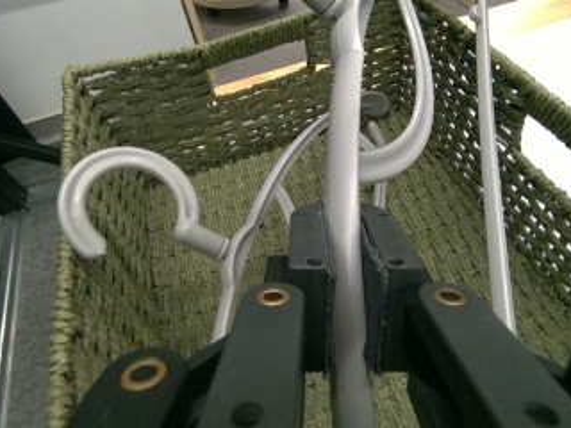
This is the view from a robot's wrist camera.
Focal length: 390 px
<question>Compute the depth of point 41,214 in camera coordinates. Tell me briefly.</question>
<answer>I'd say 121.3cm.</answer>
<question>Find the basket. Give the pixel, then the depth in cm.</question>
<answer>145,107, 29.8cm</answer>
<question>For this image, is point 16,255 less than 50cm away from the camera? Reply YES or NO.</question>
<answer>NO</answer>
